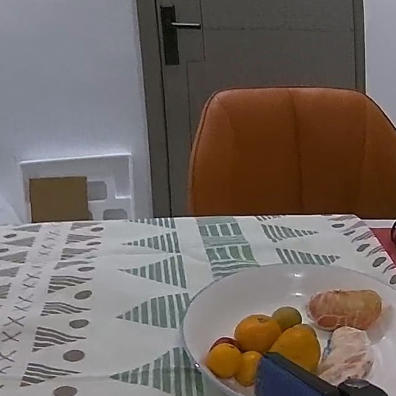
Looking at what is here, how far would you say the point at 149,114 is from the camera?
1.830 metres

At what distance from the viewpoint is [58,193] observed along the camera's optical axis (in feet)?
6.072

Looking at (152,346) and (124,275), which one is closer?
(152,346)

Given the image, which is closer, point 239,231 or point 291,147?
point 239,231

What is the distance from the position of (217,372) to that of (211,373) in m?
0.014

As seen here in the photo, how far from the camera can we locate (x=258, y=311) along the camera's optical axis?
1.386 feet

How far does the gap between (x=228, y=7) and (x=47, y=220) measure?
1132 mm

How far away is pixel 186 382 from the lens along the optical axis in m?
0.348

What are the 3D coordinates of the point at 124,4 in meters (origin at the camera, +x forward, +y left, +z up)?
(1.698, 0.254, 0.752)

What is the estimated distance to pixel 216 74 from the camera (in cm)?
179.1

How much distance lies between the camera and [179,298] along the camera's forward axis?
0.457m

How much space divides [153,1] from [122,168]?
2.224 ft

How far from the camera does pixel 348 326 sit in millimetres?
393

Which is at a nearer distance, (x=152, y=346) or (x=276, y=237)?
(x=152, y=346)

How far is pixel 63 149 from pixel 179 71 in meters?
0.567

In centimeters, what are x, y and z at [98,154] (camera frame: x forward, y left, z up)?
(185.4, 39.6, 17.6)

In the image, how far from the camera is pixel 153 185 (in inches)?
75.33
